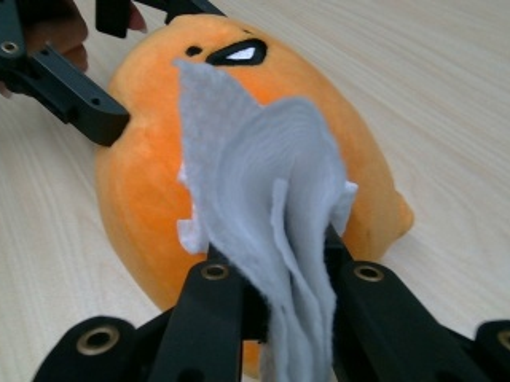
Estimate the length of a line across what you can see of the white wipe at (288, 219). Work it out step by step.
Actual size ≈ 4.4 cm
Endpoints: (179, 221), (348, 218)
Size in the image = sqrt((348 - 179)^2 + (221 - 218)^2) = 169 px
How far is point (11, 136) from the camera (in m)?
0.273
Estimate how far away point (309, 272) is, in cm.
7.3
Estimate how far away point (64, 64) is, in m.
0.125
